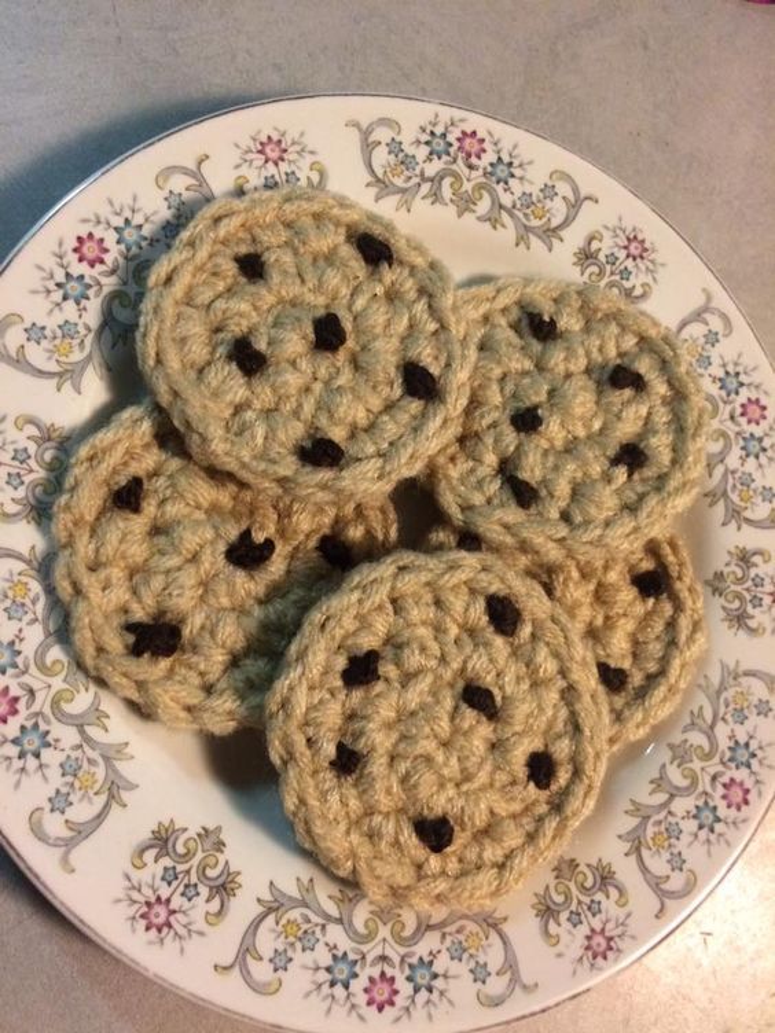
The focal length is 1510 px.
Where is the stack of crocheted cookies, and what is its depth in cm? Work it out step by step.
Pixel: (313, 558)
Edges: (193, 223), (572, 827)
Size in pixels = √((572 - 193)² + (827 - 223)²) = 713 px
Physical size ≈ 14.3 cm
Distance from the camera = focal length · physical size / size in pixels = 1510 · 14.3 / 713 = 30.3 cm
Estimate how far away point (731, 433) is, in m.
0.338
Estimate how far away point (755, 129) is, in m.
0.398
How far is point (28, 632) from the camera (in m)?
0.298
